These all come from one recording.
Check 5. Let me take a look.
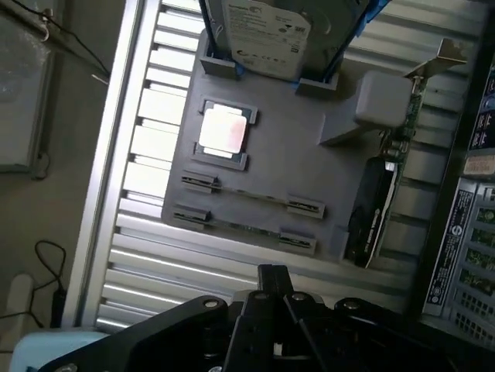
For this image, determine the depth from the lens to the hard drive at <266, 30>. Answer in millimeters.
218
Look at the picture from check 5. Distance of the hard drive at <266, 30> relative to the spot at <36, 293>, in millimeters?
1431
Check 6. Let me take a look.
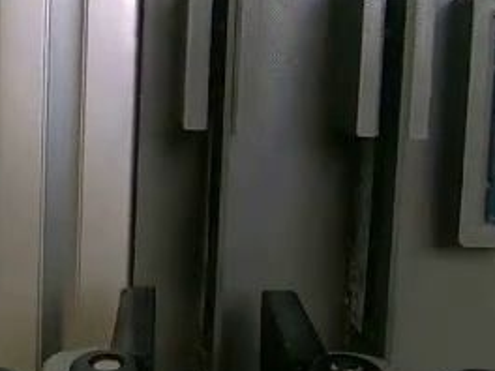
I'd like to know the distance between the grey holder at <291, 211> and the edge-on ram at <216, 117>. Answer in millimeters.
34
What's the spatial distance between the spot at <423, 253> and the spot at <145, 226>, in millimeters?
68
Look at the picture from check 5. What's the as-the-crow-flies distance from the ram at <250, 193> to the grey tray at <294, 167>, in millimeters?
53
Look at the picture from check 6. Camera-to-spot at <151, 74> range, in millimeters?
179
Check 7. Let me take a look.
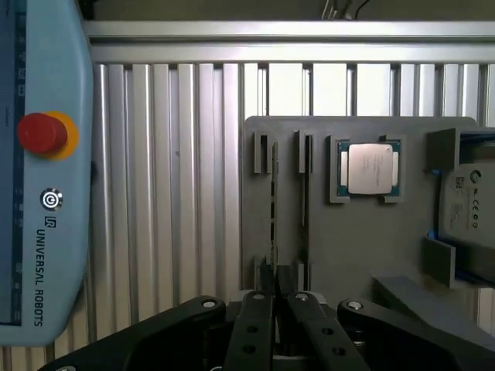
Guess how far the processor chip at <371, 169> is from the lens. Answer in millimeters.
254
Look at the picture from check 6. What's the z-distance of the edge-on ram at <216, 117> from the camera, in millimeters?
165
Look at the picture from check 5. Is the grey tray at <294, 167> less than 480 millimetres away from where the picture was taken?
Yes.
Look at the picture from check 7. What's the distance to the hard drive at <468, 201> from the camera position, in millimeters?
230
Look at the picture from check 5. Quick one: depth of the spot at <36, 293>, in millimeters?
1222
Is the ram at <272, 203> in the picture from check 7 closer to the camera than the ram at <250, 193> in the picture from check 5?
Yes.
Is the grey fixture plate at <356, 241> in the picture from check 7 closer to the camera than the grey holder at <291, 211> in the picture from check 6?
No.
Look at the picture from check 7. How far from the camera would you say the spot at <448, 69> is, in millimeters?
274
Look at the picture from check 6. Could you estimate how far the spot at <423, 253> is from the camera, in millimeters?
190
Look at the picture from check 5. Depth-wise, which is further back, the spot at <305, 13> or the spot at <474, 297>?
spot at <474, 297>
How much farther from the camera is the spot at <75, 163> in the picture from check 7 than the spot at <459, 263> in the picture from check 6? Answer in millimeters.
42
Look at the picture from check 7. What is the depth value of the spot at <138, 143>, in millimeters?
276
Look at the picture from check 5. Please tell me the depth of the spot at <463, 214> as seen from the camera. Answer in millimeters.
300
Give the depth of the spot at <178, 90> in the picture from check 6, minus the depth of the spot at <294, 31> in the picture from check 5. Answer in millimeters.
-33
